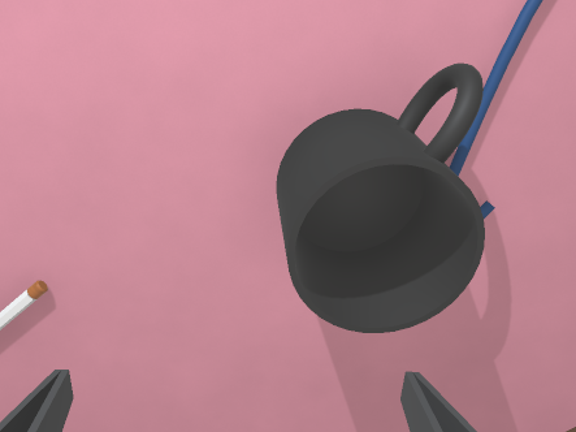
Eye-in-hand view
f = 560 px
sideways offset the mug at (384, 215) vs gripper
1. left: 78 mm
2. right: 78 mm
2
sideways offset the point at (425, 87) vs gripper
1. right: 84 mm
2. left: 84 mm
1
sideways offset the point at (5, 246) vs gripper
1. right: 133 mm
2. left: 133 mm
2
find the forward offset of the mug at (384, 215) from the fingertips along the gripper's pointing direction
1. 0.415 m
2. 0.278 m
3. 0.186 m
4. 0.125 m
3
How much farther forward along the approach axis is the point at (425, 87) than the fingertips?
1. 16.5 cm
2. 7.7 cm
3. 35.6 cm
1
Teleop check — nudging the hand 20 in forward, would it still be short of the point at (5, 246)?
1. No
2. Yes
1
